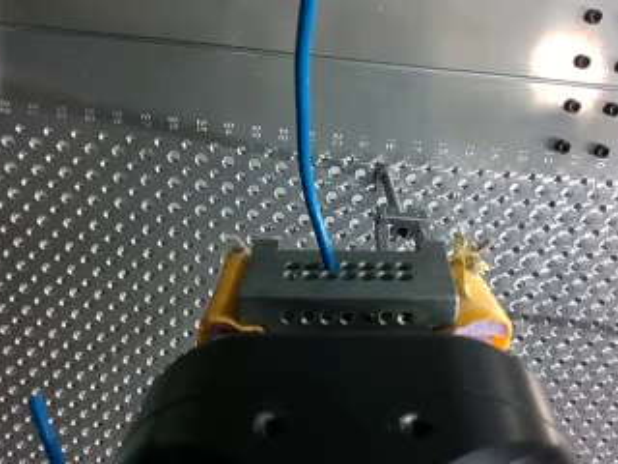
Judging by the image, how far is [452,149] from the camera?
0.428 m

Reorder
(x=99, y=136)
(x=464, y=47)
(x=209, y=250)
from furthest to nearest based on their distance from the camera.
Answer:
1. (x=209, y=250)
2. (x=99, y=136)
3. (x=464, y=47)

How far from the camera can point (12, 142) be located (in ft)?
1.446

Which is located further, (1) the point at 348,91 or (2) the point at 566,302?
(2) the point at 566,302

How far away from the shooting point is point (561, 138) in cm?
42.1

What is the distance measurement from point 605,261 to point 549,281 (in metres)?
0.046

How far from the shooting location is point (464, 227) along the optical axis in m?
0.449

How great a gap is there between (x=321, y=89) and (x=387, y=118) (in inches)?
2.05

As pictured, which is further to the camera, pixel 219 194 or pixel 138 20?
pixel 219 194

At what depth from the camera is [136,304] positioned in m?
0.484

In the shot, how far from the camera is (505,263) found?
0.459 metres

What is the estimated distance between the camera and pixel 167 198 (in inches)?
17.73

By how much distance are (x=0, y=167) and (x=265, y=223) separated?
199mm

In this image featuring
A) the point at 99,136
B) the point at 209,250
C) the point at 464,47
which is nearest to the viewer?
the point at 464,47

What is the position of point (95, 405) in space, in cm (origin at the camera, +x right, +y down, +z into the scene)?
(-18.8, 15.3, 52.5)

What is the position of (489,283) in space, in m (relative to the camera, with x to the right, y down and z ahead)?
(0.148, 0.042, 0.465)

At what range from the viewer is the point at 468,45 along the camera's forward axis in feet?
1.315

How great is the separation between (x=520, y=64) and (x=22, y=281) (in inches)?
16.43

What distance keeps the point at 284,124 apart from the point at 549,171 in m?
0.203

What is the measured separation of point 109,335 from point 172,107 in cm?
20.2

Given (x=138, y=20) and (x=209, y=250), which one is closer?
(x=138, y=20)

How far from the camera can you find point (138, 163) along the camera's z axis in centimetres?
44.2

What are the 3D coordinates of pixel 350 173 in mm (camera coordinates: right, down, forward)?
(32, -45, 437)
